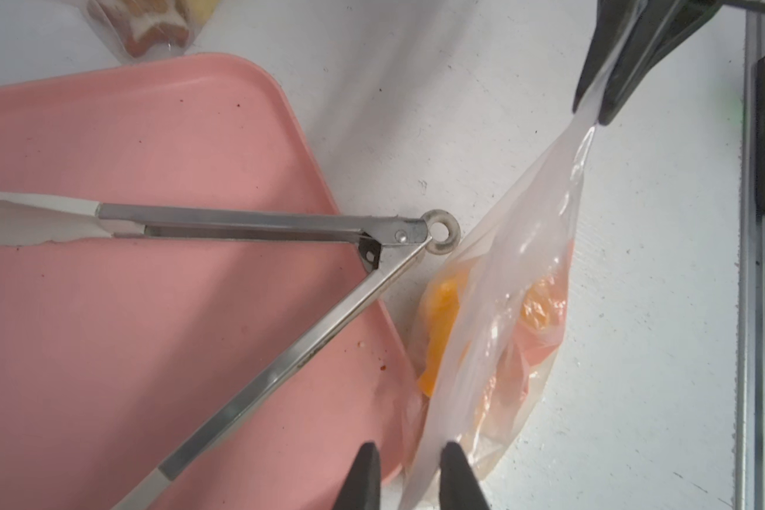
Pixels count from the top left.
**Along the approach direction, how far is the pink tray at pixel (7, 378) past the fingertips in centimetres? No need to be exact. Return JSON.**
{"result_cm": 5}

**Is the pink tray at pixel (7, 378) located on the left relative to the gripper in this image? Return JSON.**
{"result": true}

